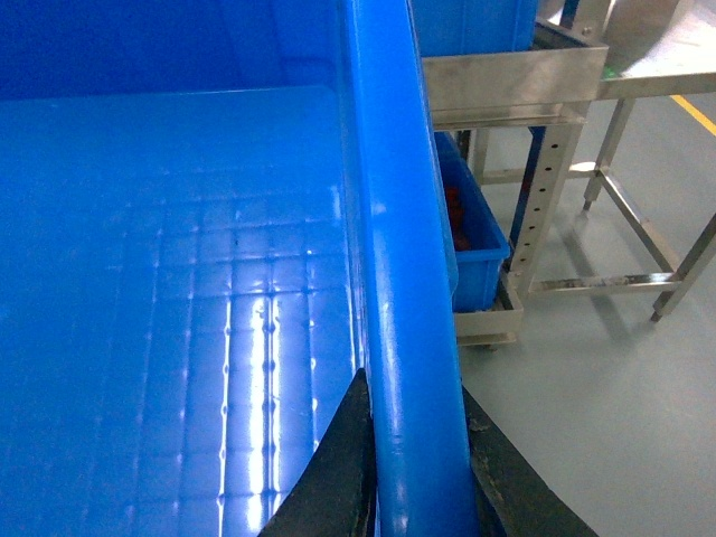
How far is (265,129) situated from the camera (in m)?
0.286

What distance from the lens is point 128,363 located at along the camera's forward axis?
23.2 cm

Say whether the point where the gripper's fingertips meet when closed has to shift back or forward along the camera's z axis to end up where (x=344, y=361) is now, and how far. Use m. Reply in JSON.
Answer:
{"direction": "forward", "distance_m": 0.133}

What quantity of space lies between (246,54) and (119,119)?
94mm

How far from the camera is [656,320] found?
1.422 m

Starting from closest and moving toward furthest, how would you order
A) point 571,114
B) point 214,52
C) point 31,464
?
point 31,464
point 214,52
point 571,114

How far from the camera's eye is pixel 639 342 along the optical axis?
4.506 ft

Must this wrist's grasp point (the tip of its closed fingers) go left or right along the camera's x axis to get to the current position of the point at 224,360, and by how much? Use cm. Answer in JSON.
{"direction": "left", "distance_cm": 8.2}

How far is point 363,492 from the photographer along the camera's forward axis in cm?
7.3

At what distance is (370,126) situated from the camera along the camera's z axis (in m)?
0.096

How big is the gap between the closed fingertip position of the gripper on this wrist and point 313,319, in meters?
0.146

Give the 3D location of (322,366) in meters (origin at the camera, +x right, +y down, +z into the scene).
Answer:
(-0.022, 0.046, 0.233)

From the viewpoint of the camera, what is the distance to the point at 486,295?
1.013 metres

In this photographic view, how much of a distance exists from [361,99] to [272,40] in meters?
0.204

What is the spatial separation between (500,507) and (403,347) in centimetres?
2.9

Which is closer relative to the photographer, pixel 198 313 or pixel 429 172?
pixel 429 172

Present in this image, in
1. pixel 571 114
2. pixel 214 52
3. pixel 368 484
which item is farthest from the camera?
pixel 571 114

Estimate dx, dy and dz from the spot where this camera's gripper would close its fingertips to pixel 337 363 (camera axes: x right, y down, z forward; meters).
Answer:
(-0.024, 0.021, 0.133)

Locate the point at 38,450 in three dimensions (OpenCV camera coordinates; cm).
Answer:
(-15.7, 8.3, 21.5)

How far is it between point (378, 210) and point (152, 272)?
0.203 meters

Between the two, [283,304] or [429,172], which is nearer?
[429,172]

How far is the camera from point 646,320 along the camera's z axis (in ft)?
4.679

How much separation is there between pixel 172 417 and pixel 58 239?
12.8cm

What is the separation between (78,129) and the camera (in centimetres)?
28.5

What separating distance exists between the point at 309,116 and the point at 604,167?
5.501 ft

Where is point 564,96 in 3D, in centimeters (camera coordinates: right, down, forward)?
(27.7, -25.3, 62.3)

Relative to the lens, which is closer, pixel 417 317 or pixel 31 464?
pixel 417 317
